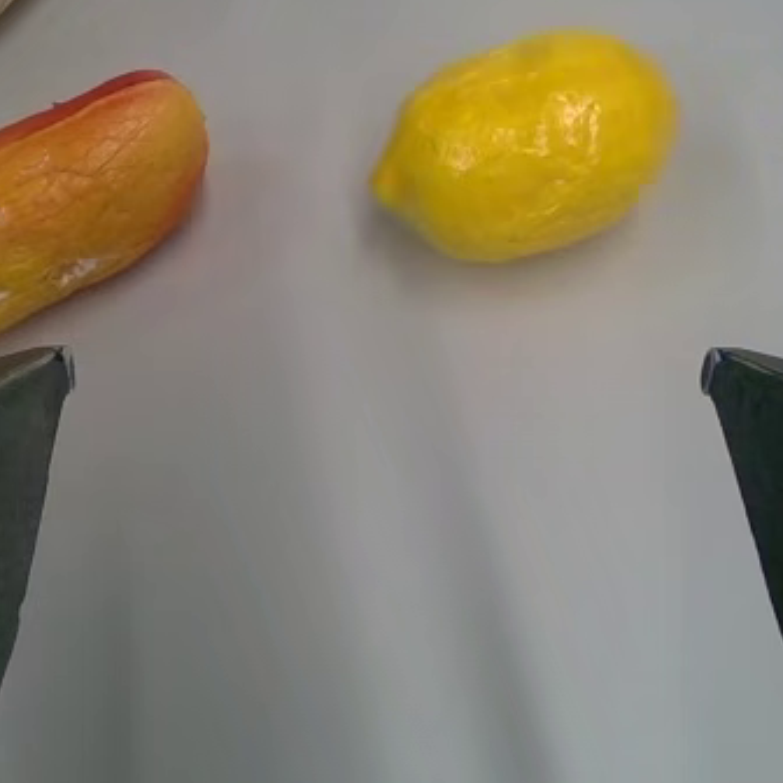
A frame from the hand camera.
Along its longest axis, the lemon measures 7.6 centimeters.
The lemon has a width of 5.1 centimeters.
Along the camera's viewing axis, the lemon is 21.2 centimeters out.
